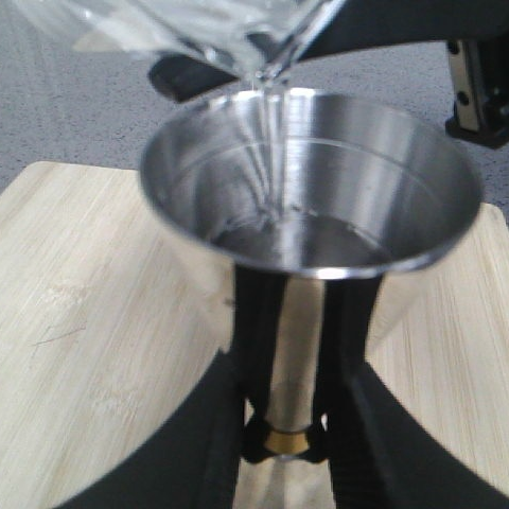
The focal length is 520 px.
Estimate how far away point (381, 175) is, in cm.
8.9
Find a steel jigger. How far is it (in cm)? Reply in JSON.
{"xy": [308, 238], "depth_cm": 9.6}
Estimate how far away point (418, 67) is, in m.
0.500
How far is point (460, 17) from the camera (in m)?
0.103
